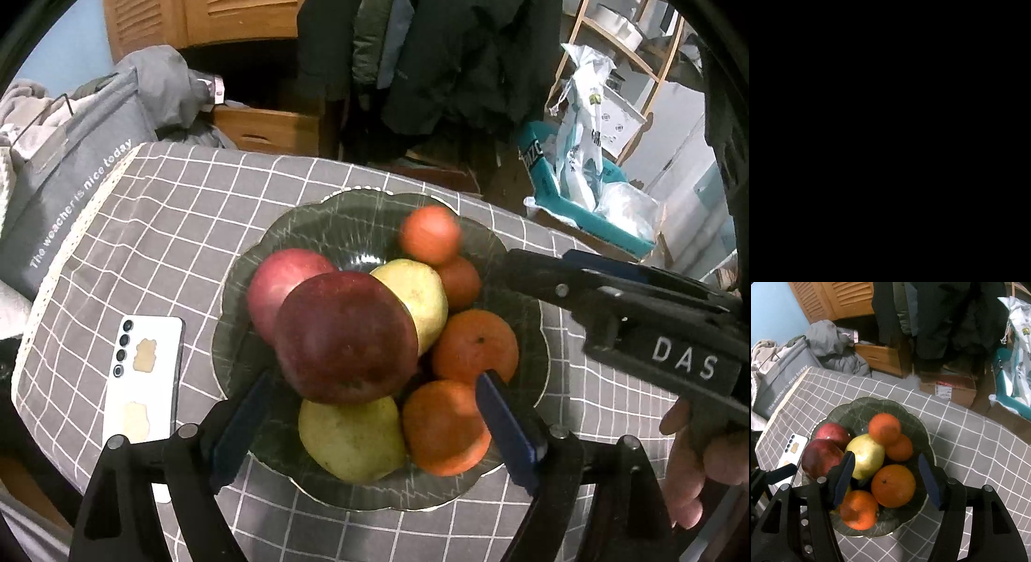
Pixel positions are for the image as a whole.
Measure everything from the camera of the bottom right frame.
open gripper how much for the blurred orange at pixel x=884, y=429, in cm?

Roughly 4.8cm.

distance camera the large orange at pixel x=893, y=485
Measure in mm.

About 158mm from the camera.

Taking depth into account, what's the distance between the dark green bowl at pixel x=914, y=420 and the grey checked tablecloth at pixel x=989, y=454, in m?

Best guess: 0.146m.

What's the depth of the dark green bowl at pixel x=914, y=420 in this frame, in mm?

I'd say 205mm.

